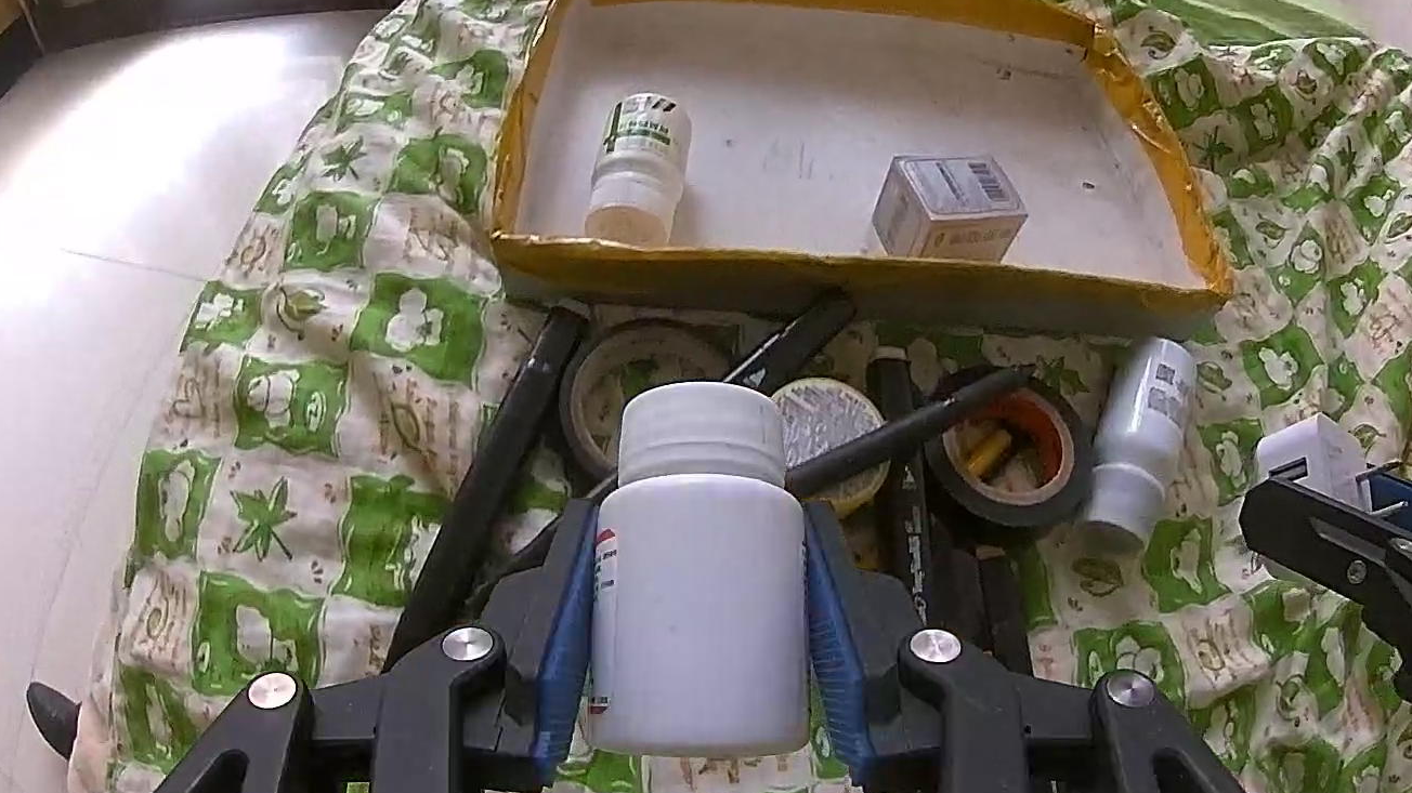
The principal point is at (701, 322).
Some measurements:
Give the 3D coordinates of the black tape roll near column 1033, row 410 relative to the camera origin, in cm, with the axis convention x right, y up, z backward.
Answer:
[11.5, -2.3, -20.5]
